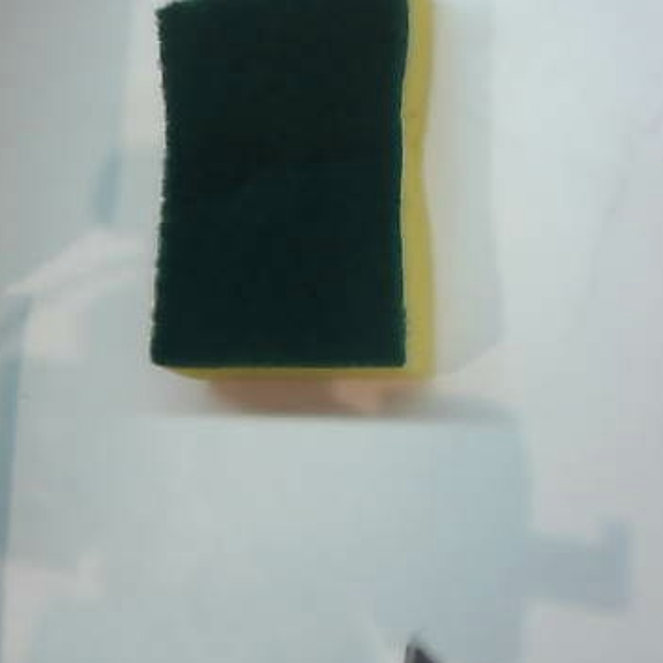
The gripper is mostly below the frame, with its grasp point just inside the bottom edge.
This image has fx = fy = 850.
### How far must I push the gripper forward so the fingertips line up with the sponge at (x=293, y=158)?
For the fingertips to be even with the sponge at (x=293, y=158), the arm must advance 0.145 meters.

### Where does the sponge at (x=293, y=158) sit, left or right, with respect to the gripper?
In this image, the sponge at (x=293, y=158) sits on the gripper's right.

